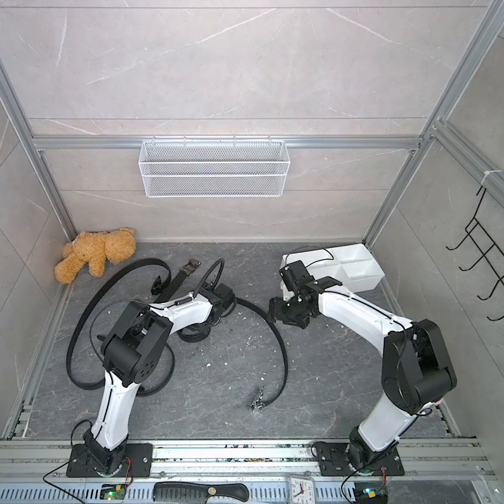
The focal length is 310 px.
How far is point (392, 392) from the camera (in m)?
0.506
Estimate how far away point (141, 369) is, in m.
0.532
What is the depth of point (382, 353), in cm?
49.8
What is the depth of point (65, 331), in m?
0.984
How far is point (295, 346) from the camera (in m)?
0.948
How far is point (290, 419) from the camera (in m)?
0.815
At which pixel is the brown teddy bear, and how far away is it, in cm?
(115, 246), 108.1 cm
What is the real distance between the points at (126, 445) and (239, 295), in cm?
57.0
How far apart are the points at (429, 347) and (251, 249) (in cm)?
77.6
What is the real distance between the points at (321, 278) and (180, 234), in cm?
68.1
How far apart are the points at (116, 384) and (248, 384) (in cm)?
43.6
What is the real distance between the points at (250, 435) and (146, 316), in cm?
45.8
